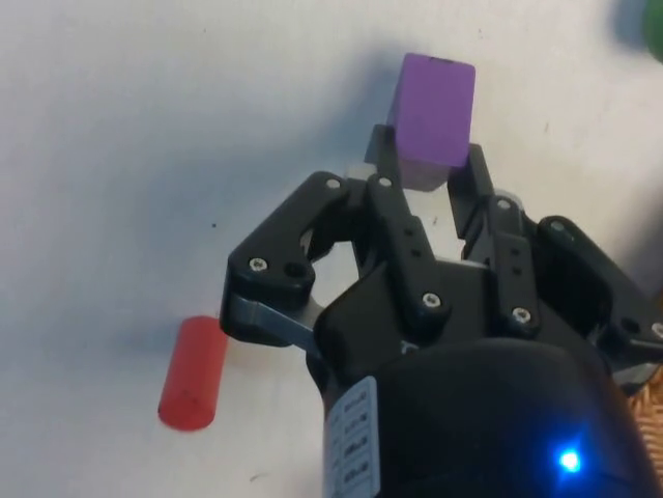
**Question:** What distance is the spot at pixel (482,40) from the camera at, in millimetres? Return JSON.
**Answer:** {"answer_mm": 267}

**Question:** depth from camera for the spot at pixel (130,150)
Report lengths in millimetres. Return JSON.
**Answer:** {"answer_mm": 293}

**Question:** Report the point-to-point distance between the spot at pixel (482,40) and the spot at pixel (570,102). Report lengths in millimetres. Return JSON.
**Answer:** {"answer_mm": 52}

**Question:** How far into the scene is the spot at pixel (260,361), counting from the camera, in millimetres? Return JSON.
**Answer:** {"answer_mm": 383}

**Question:** Report the depth value at the spot at pixel (25,101). Report lengths in millimetres. Return JSON.
**Answer:** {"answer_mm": 278}

**Question:** Measure the straight-line distance from the spot at pixel (173,40) to the spot at pixel (387,79). Report lengths in millimetres. Return JSON.
**Answer:** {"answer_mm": 92}

